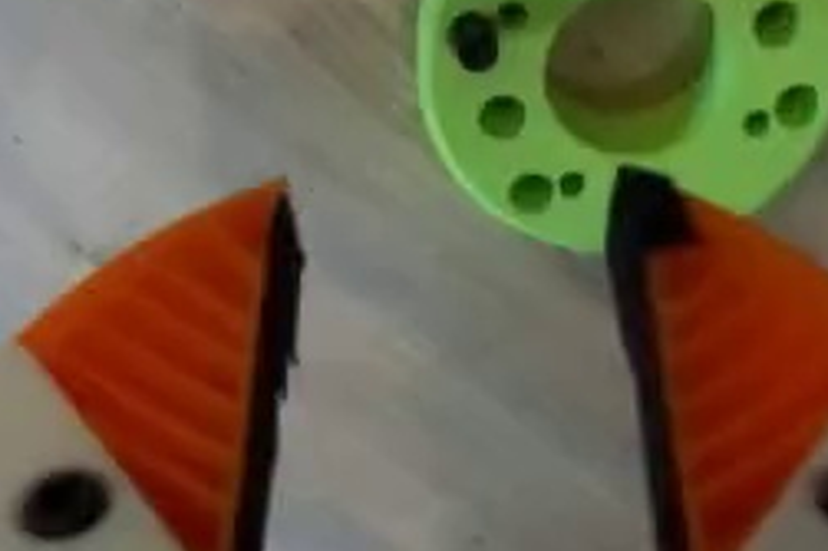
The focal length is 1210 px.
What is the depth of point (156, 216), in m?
0.279
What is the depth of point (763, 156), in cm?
25.2
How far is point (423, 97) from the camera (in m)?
0.247
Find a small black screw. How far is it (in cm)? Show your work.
Location: (64, 509)
Endpoints: (21, 504), (107, 504)
Size in the image = 107 - 21 = 86 px
Real size ≈ 1.0 cm
Depth = focal length · real size / size in the image = 1210 · 1.0 / 86 = 14.1 cm
